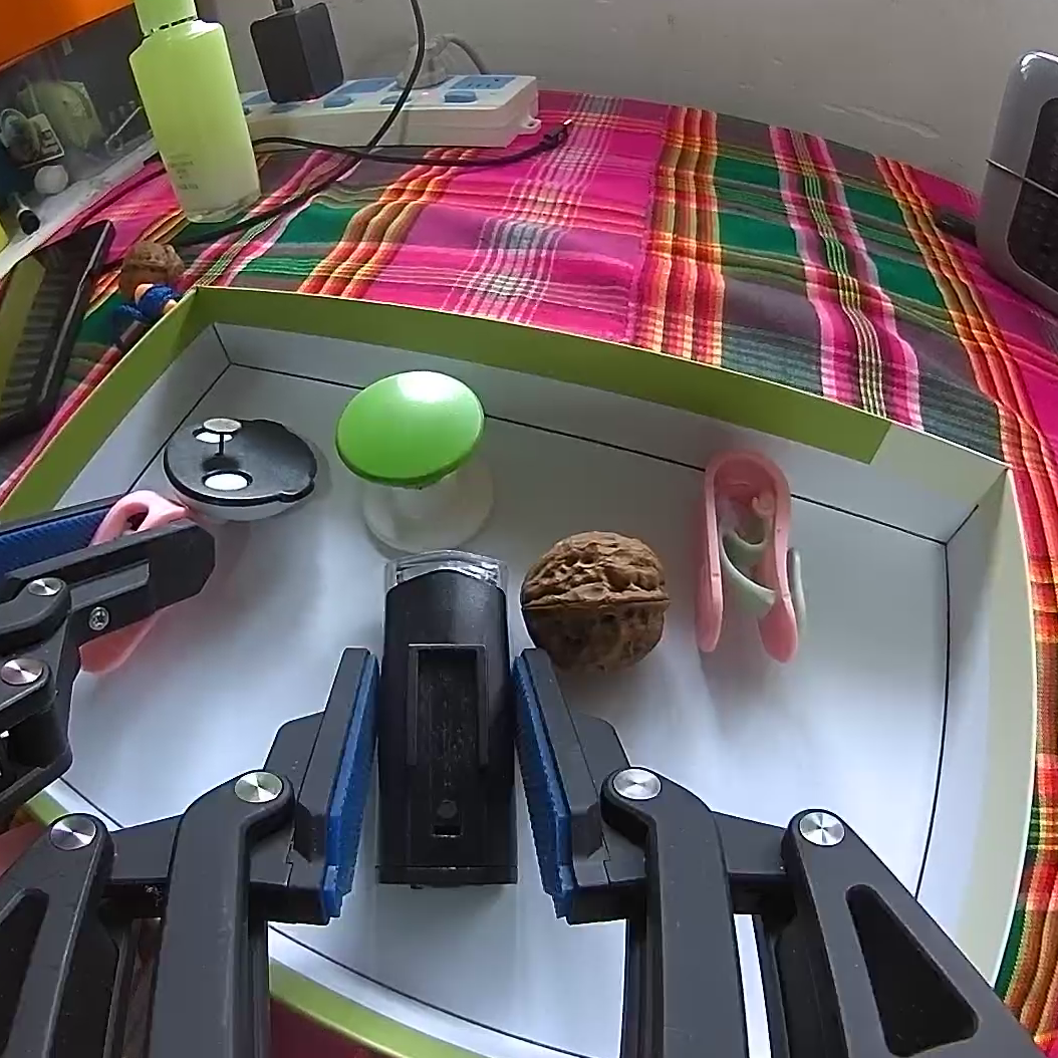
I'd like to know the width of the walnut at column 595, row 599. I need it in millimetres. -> approximately 29 millimetres
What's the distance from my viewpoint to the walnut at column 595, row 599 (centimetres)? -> approximately 11.3 centimetres
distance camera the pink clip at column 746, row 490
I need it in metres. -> approximately 0.130 metres
